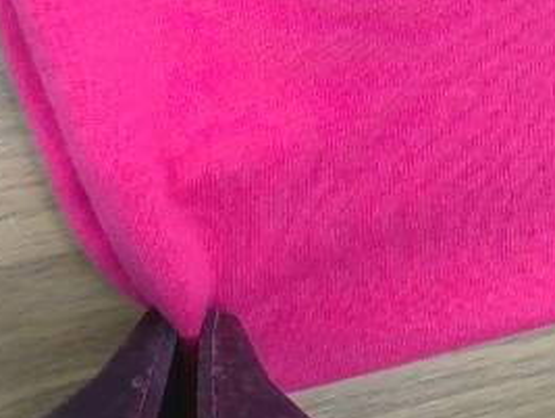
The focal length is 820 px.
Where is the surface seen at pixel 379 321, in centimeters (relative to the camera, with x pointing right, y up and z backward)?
(1.9, -2.1, -15.4)

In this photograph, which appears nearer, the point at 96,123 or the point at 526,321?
the point at 96,123

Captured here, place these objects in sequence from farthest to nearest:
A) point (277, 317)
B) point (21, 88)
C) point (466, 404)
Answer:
point (466, 404) > point (277, 317) > point (21, 88)

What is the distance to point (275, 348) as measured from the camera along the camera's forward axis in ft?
0.49

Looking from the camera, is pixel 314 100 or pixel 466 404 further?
pixel 466 404

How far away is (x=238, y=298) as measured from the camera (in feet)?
0.47

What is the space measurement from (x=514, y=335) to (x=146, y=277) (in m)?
0.08

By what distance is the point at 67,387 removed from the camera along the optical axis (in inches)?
5.75

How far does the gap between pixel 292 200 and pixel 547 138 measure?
5.0 centimetres

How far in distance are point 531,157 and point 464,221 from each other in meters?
0.02

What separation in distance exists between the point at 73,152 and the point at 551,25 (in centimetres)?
8.7

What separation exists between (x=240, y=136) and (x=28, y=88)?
3.6cm

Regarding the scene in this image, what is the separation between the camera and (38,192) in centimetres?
13.5

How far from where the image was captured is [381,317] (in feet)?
0.51

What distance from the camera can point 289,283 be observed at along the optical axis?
0.15 meters

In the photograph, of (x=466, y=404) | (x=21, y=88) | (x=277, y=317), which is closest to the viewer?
(x=21, y=88)

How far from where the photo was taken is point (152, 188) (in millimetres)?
134

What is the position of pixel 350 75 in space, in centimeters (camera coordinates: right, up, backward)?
(1.2, 2.3, -14.2)

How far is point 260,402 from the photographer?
9.9 cm

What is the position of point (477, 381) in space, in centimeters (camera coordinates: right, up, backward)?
(4.2, -3.6, -17.2)

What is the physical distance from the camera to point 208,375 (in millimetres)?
109

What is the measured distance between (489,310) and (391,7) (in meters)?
0.06
